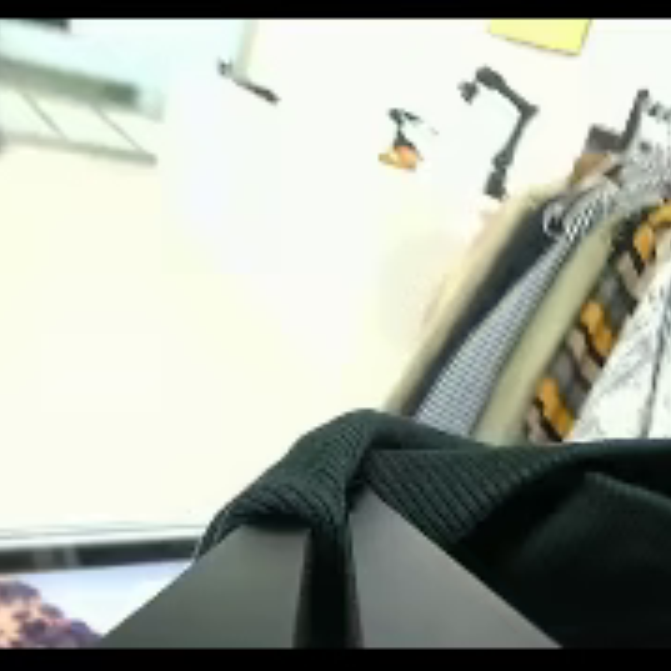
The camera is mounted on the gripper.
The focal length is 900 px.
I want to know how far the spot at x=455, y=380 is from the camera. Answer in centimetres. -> It's 115.1 centimetres away.
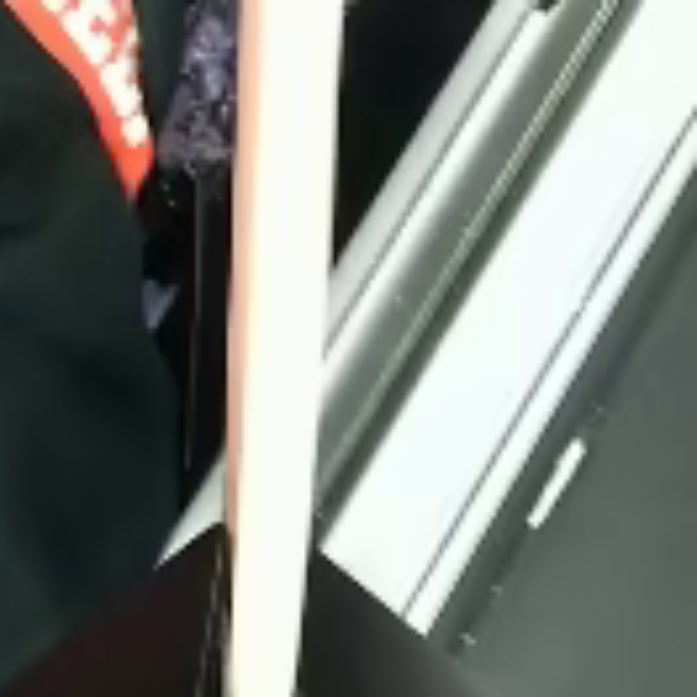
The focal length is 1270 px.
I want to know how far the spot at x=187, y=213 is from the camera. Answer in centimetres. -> It's 37.5 centimetres away.
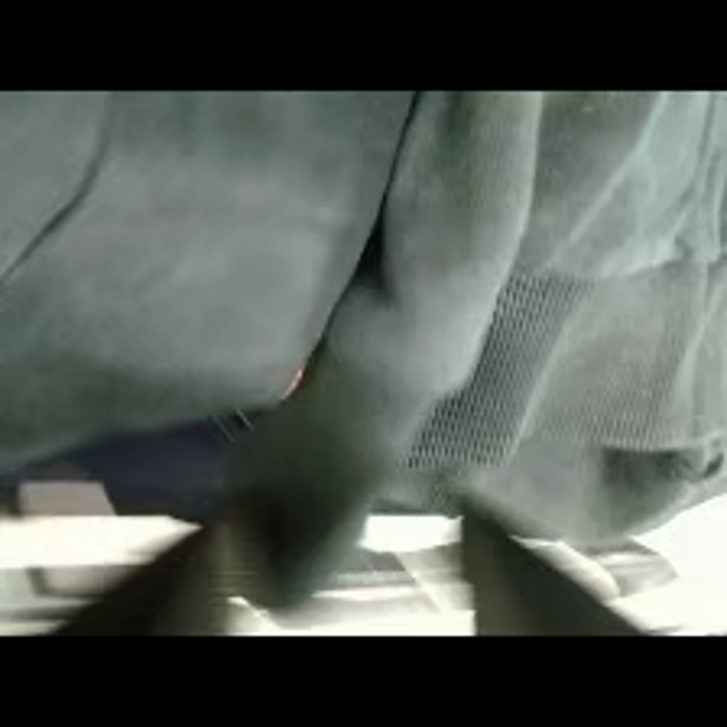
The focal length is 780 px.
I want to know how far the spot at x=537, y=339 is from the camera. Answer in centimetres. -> It's 19.7 centimetres away.
